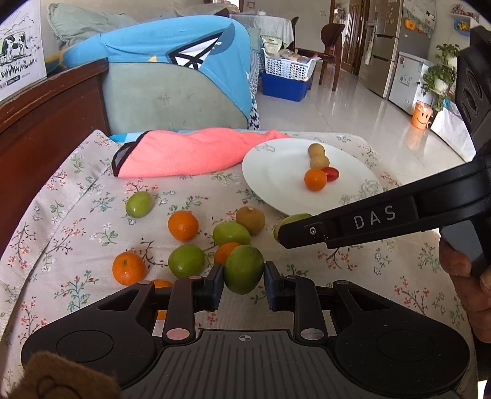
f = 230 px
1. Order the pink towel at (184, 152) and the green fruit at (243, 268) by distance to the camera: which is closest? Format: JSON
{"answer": "green fruit"}
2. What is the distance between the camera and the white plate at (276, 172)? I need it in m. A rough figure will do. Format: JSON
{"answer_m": 0.32}
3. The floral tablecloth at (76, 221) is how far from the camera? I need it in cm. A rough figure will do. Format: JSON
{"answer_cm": 24}
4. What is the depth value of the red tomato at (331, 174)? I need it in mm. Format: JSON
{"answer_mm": 307}
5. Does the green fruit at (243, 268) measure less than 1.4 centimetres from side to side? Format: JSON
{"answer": false}
